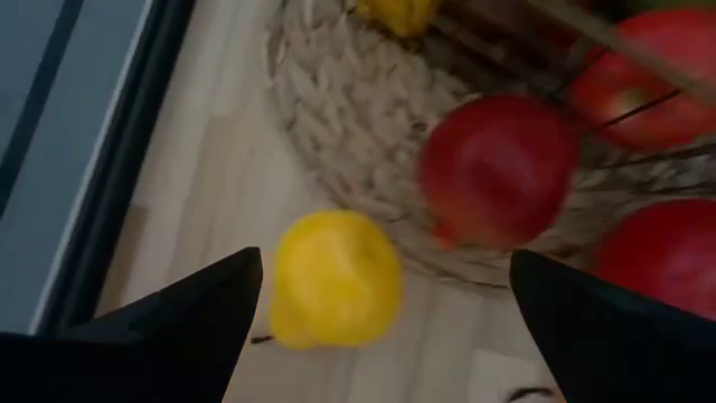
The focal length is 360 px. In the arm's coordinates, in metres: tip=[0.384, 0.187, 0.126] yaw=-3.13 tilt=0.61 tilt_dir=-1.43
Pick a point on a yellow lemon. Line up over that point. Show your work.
Yellow lemon: pixel (335, 279)
Where the gripper would land: (395, 281)
Error right in the picture ≈ -0.029 m
Error up in the picture ≈ 0.000 m
Picture right, in the arm's axes = (cos(yaw), sin(yaw)) = (cos(-3.13), sin(-3.13)) = (-1.000, -0.012)
Picture up, in the arm's axes = (-sin(yaw), cos(yaw)) = (0.012, -1.000)
Move = error right · picture right + error up · picture up = -0.029 · (-1.000, -0.012) + 0.000 · (0.012, -1.000) = (0.029, 0.000) m
Target = tip + move = (0.384, 0.187) + (0.029, 0.000) = (0.413, 0.187) m
Length of the move = √(0.029² + 0.000²) = 0.029 m
Already lined up (within 0.02 m)? 0.029 ≥ 0.02, so no
